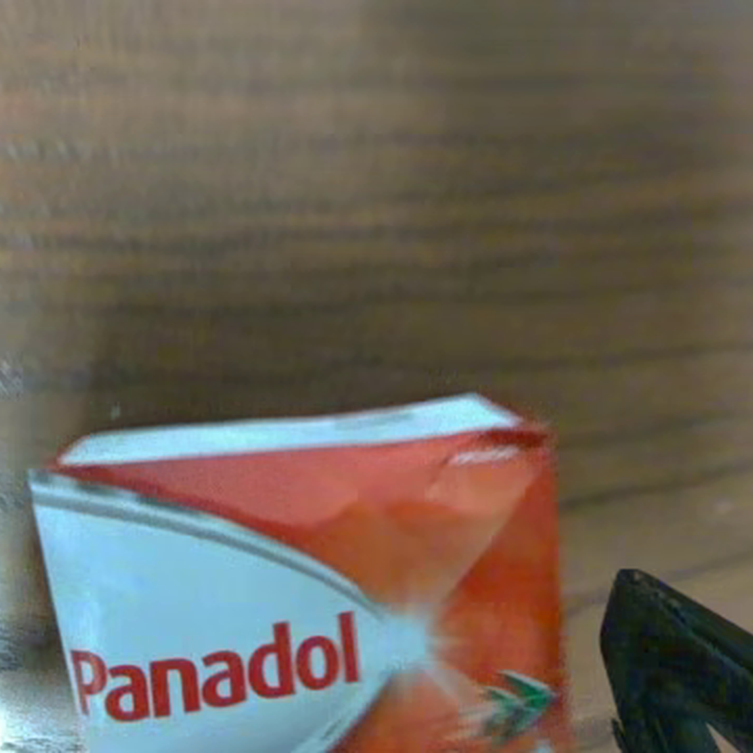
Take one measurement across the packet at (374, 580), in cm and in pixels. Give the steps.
Actual size: about 6.4 cm
Edge pixels: (52, 598), (556, 570)
Size in pixels = sqrt((556 - 52)^2 + (598 - 570)^2) = 505 px
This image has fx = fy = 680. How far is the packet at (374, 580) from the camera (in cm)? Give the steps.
Depth = focal length * actual size / size in pixels = 680 * 6.4 / 505 = 8.6 cm
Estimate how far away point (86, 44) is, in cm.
11.7
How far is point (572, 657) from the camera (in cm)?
12.7
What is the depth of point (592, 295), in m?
0.129
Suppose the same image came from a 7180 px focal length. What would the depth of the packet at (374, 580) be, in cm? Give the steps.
Depth = focal length * actual size / size in pixels = 7180 * 6.4 / 505 = 91.0 cm
